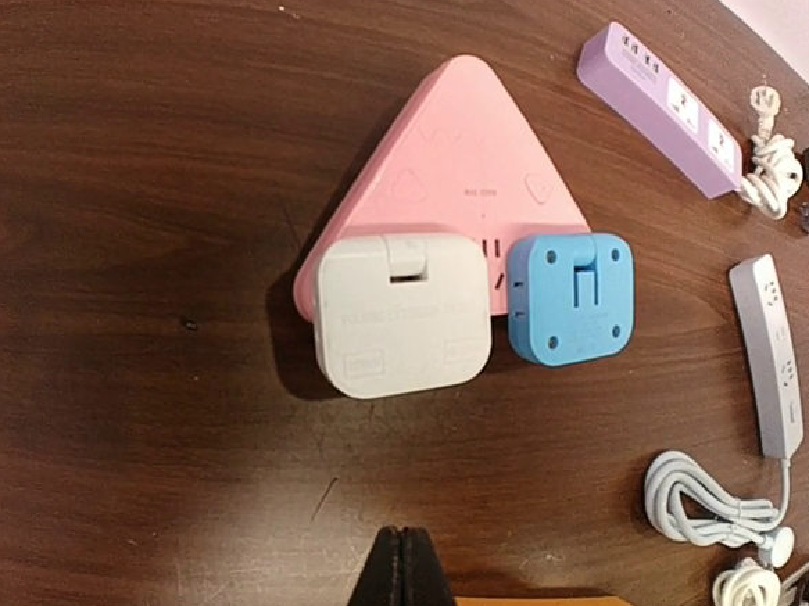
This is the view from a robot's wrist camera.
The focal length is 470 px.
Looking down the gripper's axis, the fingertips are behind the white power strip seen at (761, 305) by 20.0 cm.
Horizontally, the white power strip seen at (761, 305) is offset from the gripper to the right.
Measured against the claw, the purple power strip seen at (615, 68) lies right.
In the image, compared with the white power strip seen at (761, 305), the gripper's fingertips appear lower.
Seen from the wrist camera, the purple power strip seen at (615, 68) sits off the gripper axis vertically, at 12.1 cm up.
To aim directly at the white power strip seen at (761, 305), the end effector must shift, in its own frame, down.
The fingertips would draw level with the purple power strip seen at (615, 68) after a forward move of 23.4 cm.
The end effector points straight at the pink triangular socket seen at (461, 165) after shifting 2.4 cm right and 6.2 cm up.
